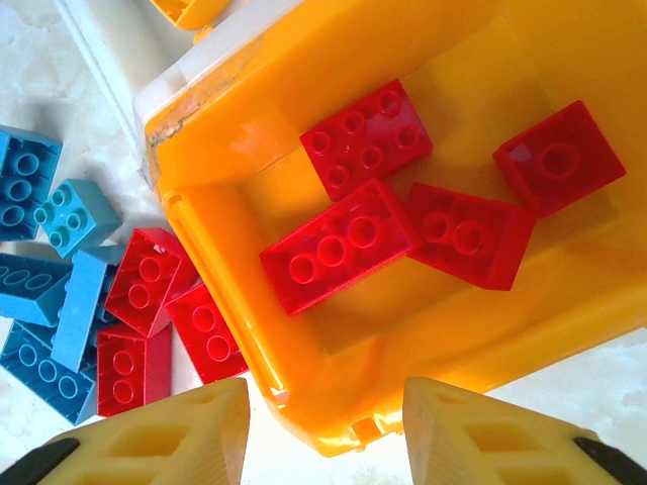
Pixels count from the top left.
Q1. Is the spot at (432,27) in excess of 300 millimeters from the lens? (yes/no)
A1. No.

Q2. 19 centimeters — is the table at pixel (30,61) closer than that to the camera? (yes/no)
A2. No.

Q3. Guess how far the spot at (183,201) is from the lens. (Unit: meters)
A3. 0.165 meters.

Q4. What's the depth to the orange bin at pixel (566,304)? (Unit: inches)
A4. 4.3 inches.

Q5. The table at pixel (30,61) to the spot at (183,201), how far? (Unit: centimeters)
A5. 16.7 centimeters.

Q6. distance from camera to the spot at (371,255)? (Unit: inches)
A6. 6.3 inches.

